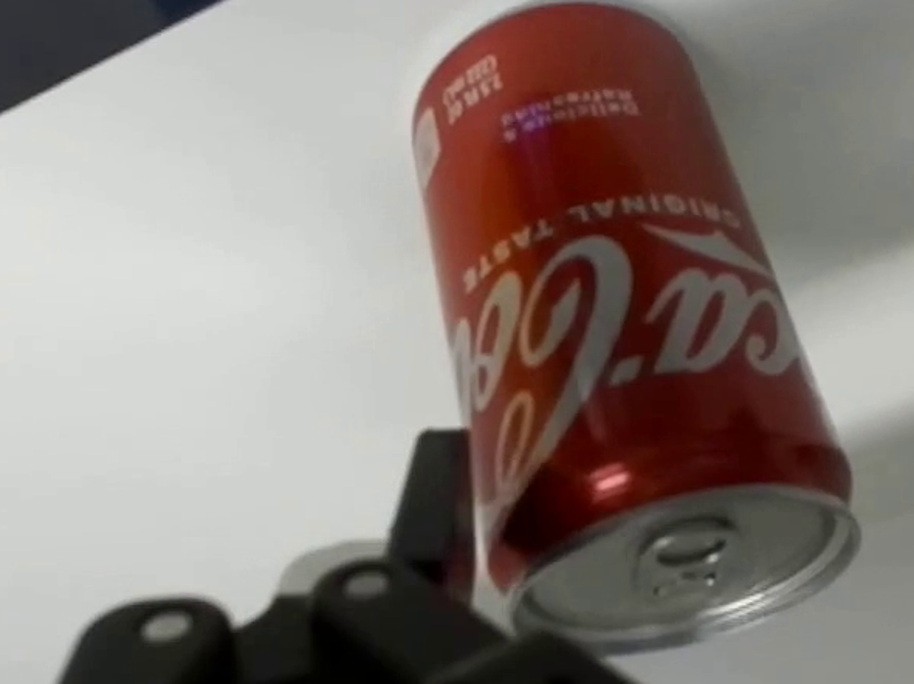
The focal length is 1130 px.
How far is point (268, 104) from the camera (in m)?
0.21
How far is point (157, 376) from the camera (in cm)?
26.8
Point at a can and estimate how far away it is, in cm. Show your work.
Location: (617, 197)
Edges: (476, 32), (709, 634)
Span in pixels = √((709 − 476)² + (634 − 32)²) = 646 px
Real span ≈ 11.4 cm
Depth = focal length × real span / span in pixels = 1130 × 11.4 / 646 = 19.9 cm
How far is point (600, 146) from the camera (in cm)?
18.8
